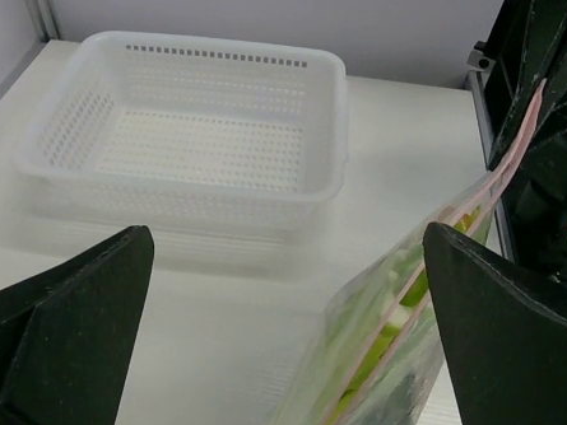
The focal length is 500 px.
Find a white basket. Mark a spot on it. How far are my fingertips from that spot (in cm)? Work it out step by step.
Where the fingertips would meet: pixel (286, 238), depth ≈ 14.9 cm
White basket: pixel (181, 134), depth ≈ 69.6 cm
Ahead = object depth - fingertip depth = 69.6 - 14.9 = 54.7 cm
Right of the fingertips ≈ -14.3 cm
Down from the fingertips ≈ -7.4 cm
Straight-line distance = √(ahead² + right² + down²) = √(54.7² + (-14.3)² + (-7.4)²) = 57.0 cm
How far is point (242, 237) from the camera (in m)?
0.581
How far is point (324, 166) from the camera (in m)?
0.573
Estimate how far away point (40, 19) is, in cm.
85.2
